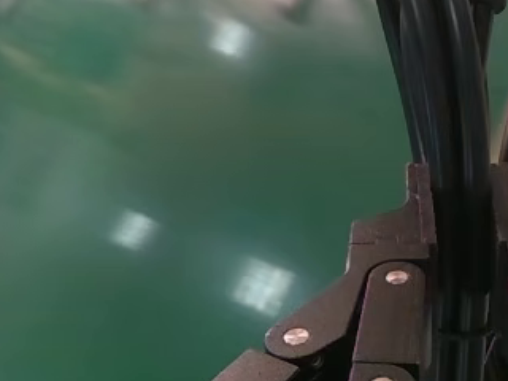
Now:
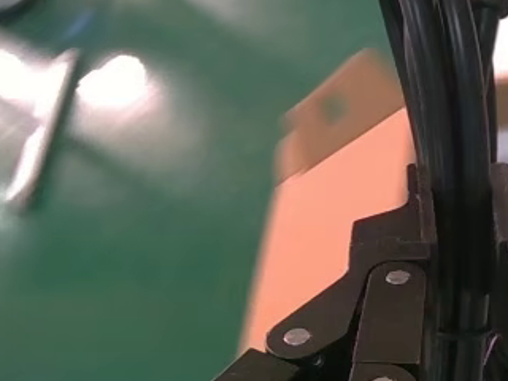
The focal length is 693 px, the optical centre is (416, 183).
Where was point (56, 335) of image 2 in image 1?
[295, 126]
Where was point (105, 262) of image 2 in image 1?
[346, 74]
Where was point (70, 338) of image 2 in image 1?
[307, 130]
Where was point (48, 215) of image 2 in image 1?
[307, 26]
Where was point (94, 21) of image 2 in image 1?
out of view
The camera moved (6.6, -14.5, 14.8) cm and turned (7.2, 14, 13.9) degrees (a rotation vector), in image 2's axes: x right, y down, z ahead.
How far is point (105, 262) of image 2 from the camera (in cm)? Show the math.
In image 1: (346, 74)
Lens distortion: small
Without the rotation = (346, 74) rotated by (-7.2, -14, -13.9) degrees = (155, 200)
Shift in y = 200 - 262 = -62 px
Pixels from centre = 200 - 183 = 17 px
Depth = (focal length * move down - pixels from centre * move ahead) / shift = (693 * (-14.5) - 17 * 14.8) / (-62) = (-10048.5 - 251.6) / (-62) = -10300.1 / (-62) = 166.1 cm
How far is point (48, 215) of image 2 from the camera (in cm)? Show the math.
In image 1: (307, 26)
Lens distortion: small
Without the rotation = (307, 26) rotated by (-7.2, -14, -13.9) degrees = (101, 160)
Shift in y = 160 - 215 = -55 px
Pixels from centre = 160 - 183 = -23 px
Depth = (focal length * move down - pixels from centre * move ahead) / shift = (693 * (-14.5) - (-23) * 14.8) / (-55) = (-10048.5 - (-340.4)) / (-55) = -9708.1 / (-55) = 176.5 cm
